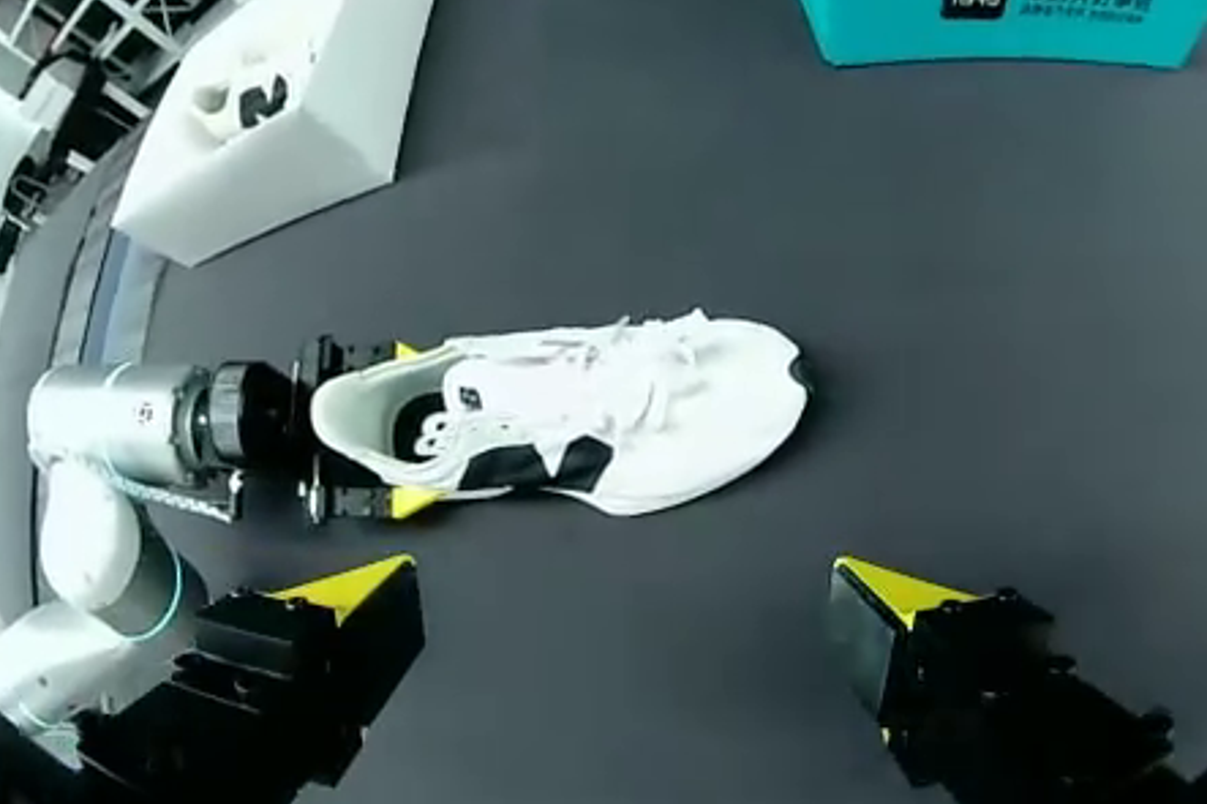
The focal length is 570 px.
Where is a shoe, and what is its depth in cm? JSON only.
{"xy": [573, 421], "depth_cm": 29.9}
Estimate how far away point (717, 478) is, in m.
0.32
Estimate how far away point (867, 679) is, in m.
0.08
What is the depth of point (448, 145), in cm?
49.4
